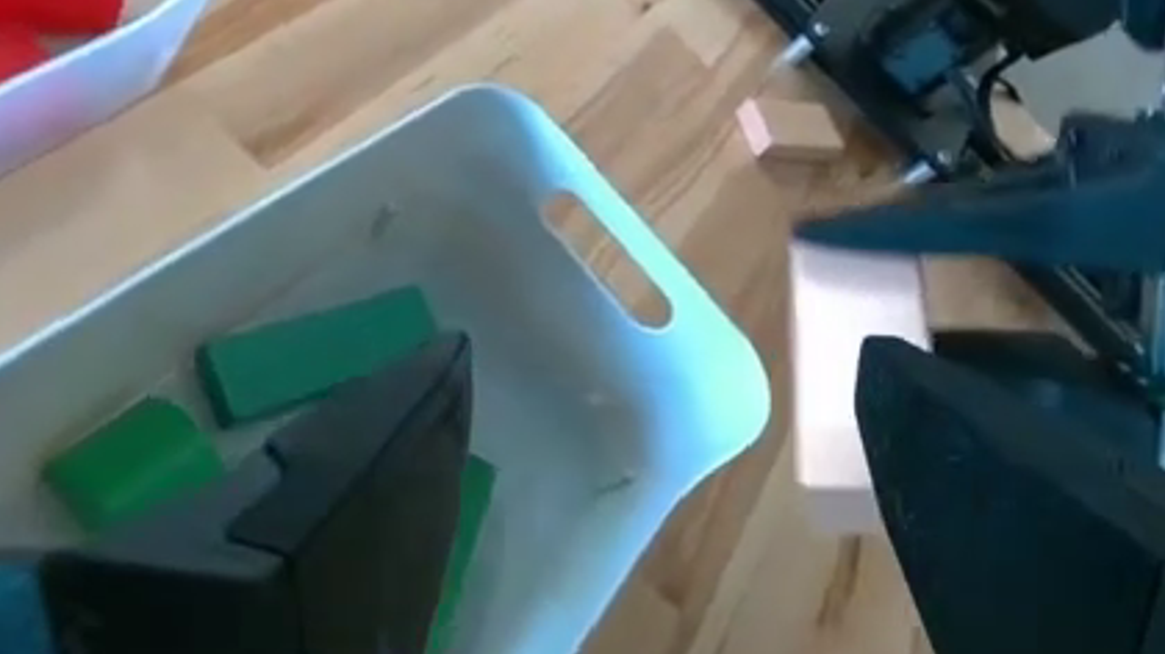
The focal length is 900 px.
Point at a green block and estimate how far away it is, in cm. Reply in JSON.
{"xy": [270, 367], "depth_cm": 26.6}
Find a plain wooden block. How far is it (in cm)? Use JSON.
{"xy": [789, 128], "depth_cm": 48.8}
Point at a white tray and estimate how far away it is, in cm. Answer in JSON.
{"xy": [622, 405], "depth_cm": 32.4}
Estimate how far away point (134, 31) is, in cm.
25.1
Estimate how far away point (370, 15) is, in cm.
37.7
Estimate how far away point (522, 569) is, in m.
0.29
